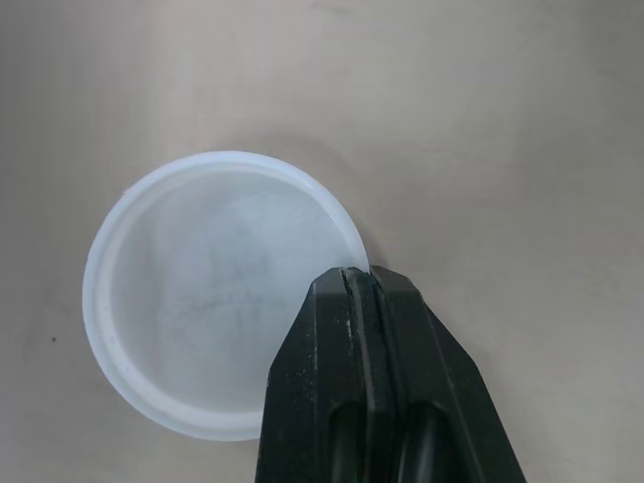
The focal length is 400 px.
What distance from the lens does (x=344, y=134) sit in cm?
10.9

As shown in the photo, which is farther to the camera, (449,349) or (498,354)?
(498,354)

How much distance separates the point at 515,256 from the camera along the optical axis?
0.352 feet

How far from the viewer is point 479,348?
107 mm

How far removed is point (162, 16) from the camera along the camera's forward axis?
11.4 cm

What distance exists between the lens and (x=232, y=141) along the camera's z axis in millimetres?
111

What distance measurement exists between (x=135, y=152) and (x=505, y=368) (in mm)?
120

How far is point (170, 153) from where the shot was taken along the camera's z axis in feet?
0.366

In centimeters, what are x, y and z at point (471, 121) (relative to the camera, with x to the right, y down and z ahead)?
(4.1, -3.4, 10.8)

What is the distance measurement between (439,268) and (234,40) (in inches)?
3.41

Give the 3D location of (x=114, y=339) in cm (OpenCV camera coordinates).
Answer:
(-5.0, 2.3, 9.4)

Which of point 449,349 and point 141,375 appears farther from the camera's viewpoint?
point 141,375

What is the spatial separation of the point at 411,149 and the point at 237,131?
0.160ft

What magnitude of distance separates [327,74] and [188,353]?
0.084 m

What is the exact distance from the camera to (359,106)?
0.109 metres

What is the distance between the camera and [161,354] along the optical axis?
9.9 cm
